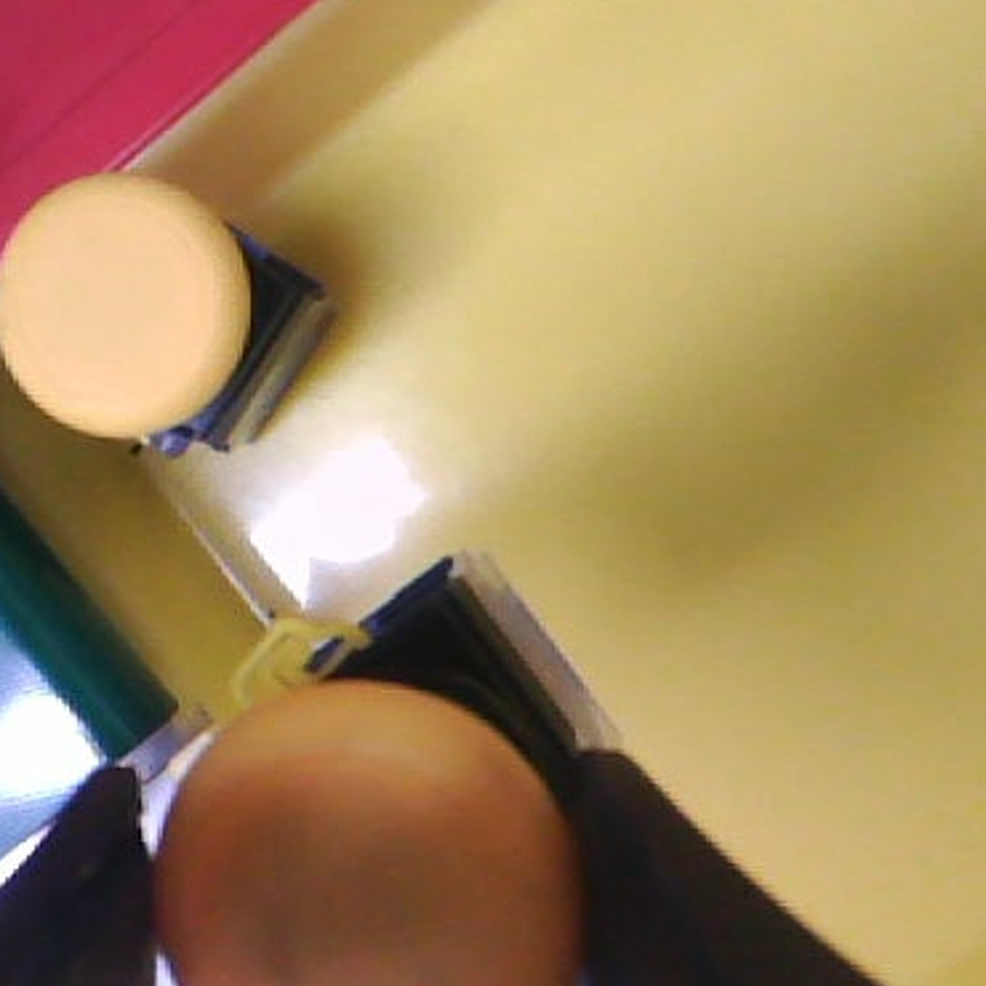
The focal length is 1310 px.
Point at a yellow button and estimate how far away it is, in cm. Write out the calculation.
Position in the image: (121, 297)
Edge pixels: (122, 174), (122, 435)
Span in pixels = 435 - 174 = 261 px
True span ≈ 3.8 cm
Distance = focal length × true span / span in pixels = 1310 × 3.8 / 261 = 19.1 cm
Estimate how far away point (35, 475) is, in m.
0.241
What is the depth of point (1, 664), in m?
0.206
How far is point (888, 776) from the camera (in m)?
0.254
